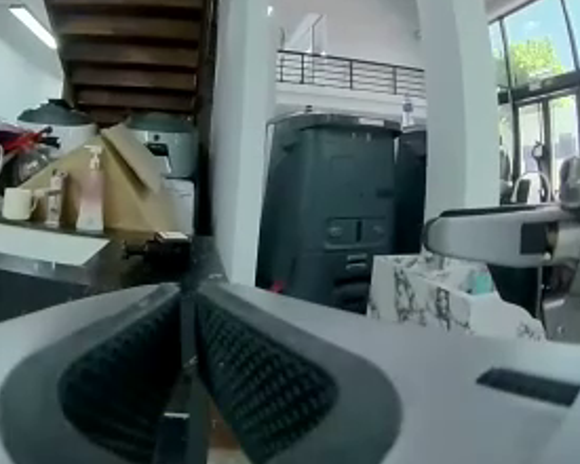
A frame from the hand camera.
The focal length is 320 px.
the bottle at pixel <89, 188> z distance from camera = 0.81 metres
